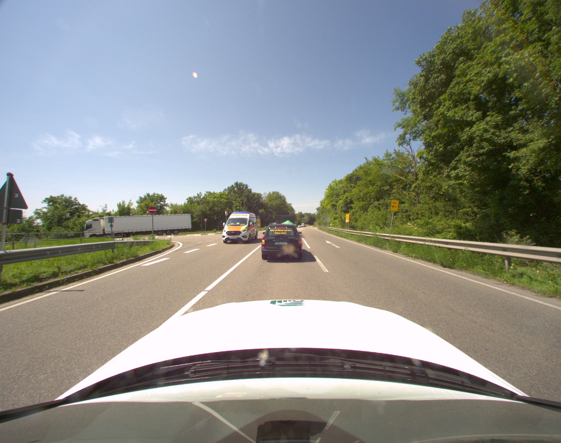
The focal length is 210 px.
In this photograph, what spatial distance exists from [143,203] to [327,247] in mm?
50965

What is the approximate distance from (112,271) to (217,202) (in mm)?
51228

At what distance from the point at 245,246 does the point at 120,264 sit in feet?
21.1

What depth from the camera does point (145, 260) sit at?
880cm

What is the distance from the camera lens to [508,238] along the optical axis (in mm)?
7429

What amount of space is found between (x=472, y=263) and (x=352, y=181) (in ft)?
98.0

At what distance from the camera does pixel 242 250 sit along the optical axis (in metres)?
11.3

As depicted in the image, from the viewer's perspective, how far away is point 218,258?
8823 millimetres

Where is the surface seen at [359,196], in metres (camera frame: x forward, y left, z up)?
(24.16, -8.59, 2.73)

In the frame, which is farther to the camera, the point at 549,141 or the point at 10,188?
the point at 549,141

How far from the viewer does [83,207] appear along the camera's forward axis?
48366mm

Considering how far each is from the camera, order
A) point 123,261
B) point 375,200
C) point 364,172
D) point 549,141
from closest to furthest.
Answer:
point 549,141, point 123,261, point 375,200, point 364,172

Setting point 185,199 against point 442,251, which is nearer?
point 442,251

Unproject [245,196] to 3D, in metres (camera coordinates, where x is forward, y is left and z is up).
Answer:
(66.95, 12.36, 7.50)

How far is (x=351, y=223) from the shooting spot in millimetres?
28032

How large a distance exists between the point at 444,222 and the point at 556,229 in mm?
3688

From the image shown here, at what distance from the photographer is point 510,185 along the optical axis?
935 centimetres

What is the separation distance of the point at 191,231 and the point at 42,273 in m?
41.1

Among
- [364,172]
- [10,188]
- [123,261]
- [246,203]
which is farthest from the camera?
[246,203]

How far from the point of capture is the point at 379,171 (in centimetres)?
2053

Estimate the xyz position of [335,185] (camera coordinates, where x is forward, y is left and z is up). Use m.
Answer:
(52.73, -12.86, 8.71)

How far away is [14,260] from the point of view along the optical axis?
494 centimetres

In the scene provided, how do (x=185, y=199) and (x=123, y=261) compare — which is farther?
(x=185, y=199)
